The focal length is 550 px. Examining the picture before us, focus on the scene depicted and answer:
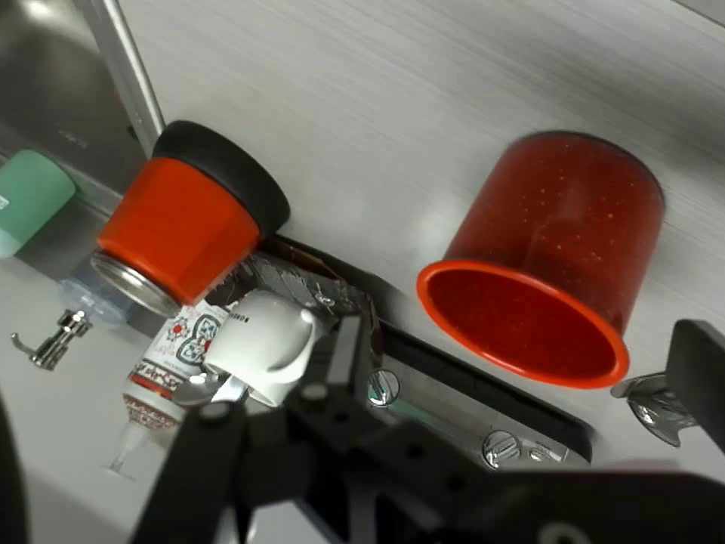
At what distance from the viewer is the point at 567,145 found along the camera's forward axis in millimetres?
222

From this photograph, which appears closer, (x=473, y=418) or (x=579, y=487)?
(x=579, y=487)

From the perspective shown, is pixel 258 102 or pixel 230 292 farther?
pixel 230 292

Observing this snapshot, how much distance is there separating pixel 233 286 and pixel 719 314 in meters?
0.408

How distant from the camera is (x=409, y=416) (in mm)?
492

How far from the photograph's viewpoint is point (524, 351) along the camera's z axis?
25.4cm

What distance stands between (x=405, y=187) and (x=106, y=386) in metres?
0.555

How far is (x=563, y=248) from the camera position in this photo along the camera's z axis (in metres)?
0.196

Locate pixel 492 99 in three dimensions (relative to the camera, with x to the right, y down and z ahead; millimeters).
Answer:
(57, -76, 238)

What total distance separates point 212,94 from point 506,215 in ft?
0.748

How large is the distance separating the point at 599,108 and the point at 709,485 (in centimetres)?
16.4

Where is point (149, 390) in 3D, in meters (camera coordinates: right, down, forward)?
(-0.221, 0.124, 0.602)

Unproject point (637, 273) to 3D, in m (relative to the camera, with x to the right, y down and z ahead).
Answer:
(0.109, 0.000, 0.210)

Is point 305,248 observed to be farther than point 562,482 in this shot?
Yes

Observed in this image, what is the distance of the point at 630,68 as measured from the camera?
0.630 feet

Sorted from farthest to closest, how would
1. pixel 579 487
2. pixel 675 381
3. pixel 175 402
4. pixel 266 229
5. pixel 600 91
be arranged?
1. pixel 175 402
2. pixel 266 229
3. pixel 600 91
4. pixel 675 381
5. pixel 579 487

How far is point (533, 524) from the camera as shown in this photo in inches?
2.83

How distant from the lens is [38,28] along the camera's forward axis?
66.4 centimetres

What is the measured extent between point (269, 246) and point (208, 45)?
0.202m

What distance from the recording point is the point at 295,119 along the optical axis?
33.1 cm

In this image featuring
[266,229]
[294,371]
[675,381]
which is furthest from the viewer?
[294,371]

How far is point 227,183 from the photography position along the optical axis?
393mm

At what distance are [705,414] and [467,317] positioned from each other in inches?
5.19
